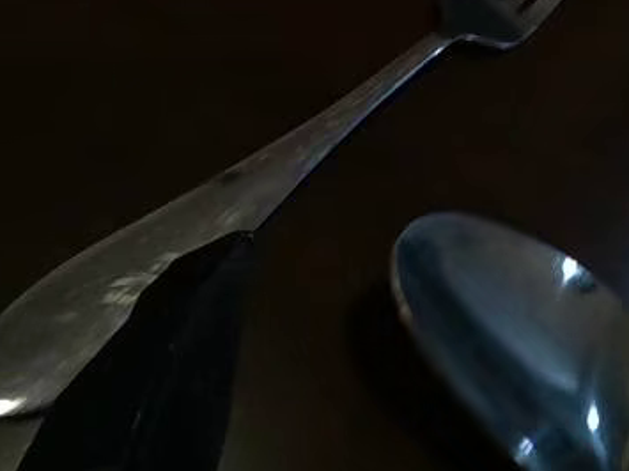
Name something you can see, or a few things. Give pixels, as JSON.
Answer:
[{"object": "spoon", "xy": [528, 349]}]

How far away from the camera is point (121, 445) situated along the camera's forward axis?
0.227ft

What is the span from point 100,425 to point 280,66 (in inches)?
4.71

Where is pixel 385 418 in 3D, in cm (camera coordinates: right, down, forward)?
(1.3, 3.4, 13.6)

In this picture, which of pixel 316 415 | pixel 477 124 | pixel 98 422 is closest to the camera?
pixel 98 422

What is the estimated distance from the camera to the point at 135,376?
0.251 feet

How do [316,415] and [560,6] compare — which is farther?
[560,6]

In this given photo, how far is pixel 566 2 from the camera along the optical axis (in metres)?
0.220

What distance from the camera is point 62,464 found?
6.9cm

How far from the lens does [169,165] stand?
15.1cm

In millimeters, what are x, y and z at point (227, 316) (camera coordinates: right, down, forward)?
(-11, 10, 95)

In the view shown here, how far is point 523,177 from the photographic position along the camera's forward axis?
0.179 meters

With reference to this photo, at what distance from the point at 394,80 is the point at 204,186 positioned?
60 mm

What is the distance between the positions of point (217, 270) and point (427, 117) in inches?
3.96

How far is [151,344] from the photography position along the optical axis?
8.1 centimetres

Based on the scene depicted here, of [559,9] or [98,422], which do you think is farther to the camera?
[559,9]

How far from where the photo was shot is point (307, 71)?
17.6 centimetres

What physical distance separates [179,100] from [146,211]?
0.030 m
